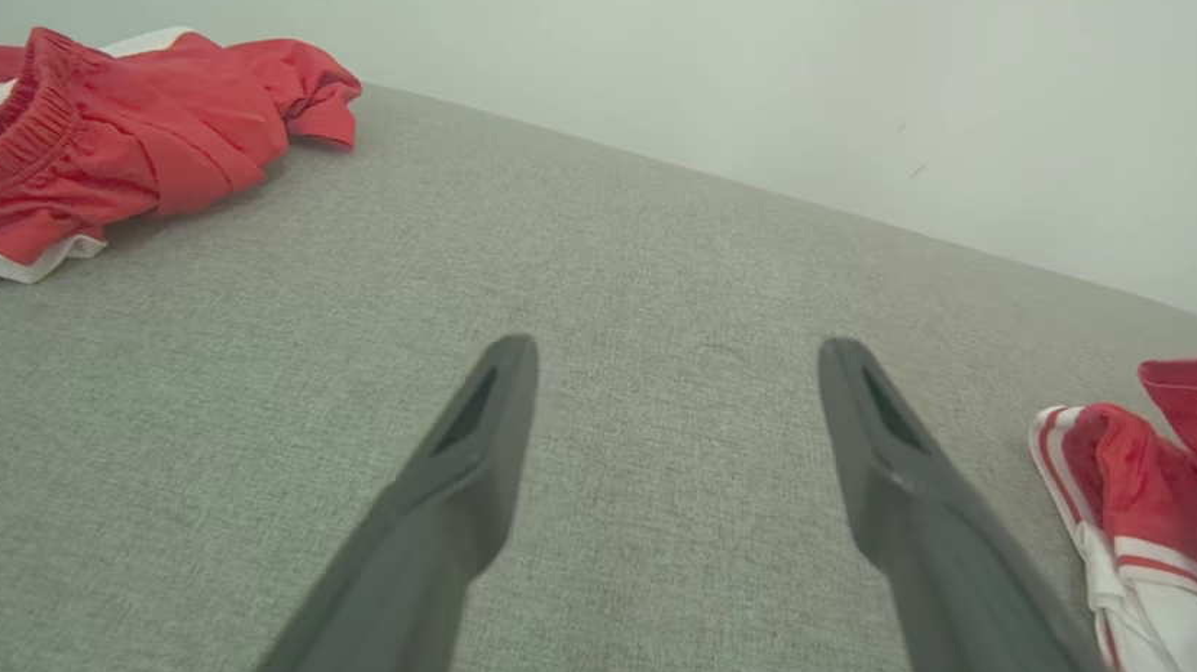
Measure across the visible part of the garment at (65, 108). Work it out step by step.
Physical size ≈ 9.1 cm
Endpoints: (48, 29), (96, 252)
Apparent size = √((96 - 48)² + (252 - 29)²) = 228 px
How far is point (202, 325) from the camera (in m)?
0.256
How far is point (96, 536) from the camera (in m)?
0.192
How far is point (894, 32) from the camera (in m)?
0.618
